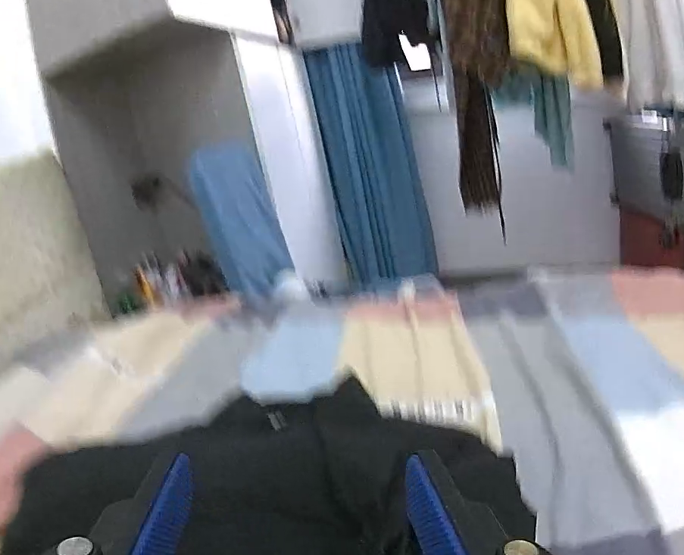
Question: Please give distance of pixel (469, 215) from pixel (507, 172). Answer in cm. Answer in a sentence.
Answer: Pixel (469, 215) and pixel (507, 172) are 29 cm apart.

Question: Between pixel (197, 120) and pixel (253, 342), what's closest to the camera? Answer in a sentence.
Answer: Measured from the camera, the closer of pixel (197, 120) and pixel (253, 342) is pixel (253, 342).

Question: camera to pixel (237, 513) distance pls
Answer in cm. Answer in a sentence.
Answer: The camera is separated from pixel (237, 513) by 32 cm.

